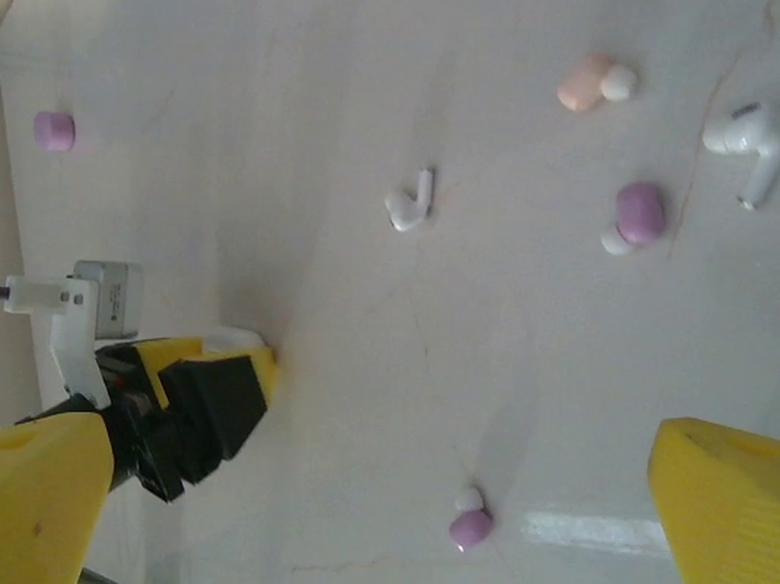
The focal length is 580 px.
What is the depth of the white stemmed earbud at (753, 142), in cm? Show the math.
Real size ≈ 2.4 cm
Endpoints: (734, 112), (775, 177)
Size in the image = sqrt((775 - 734)^2 + (177 - 112)^2) = 77 px
Distance from the camera = focal length * real size / size in the image = 580 * 2.4 / 77 = 18.1 cm
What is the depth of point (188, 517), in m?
0.47
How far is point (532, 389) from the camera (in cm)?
24.2
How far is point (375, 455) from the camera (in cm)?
31.1
